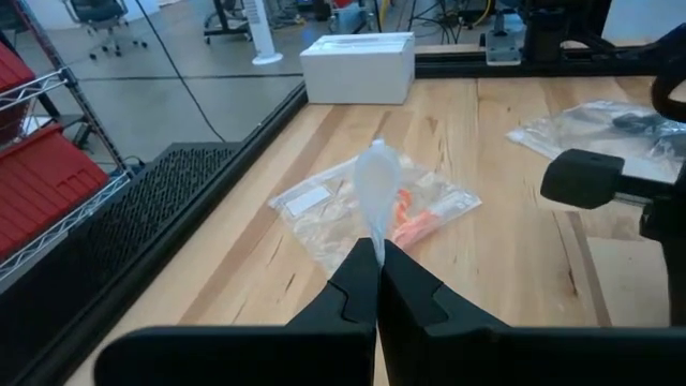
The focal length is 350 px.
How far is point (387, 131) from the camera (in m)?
0.468
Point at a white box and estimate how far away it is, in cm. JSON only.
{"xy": [358, 65], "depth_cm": 50.3}
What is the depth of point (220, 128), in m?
2.274
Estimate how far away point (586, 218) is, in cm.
30.2
